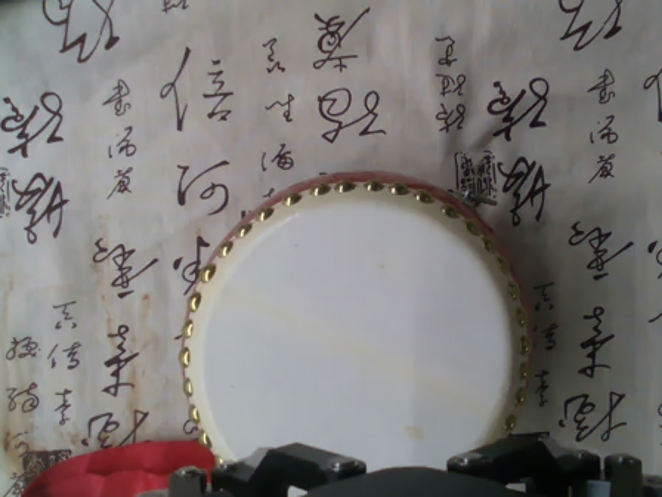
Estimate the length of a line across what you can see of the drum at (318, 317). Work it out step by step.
Real span: about 15.8 cm
Edges: (188, 308), (529, 332)
Span in pixels = sqrt((529 - 188)^2 + (332 - 308)^2) = 342 px
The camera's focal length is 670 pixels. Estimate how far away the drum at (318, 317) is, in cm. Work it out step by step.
Depth = focal length * real span / span in pixels = 670 * 15.8 / 342 = 31.0 cm
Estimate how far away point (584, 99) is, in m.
0.41
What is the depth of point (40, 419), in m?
0.41
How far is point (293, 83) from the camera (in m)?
0.41
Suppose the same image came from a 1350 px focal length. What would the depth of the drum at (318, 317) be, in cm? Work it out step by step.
Depth = focal length * real span / span in pixels = 1350 * 15.8 / 342 = 62.4 cm
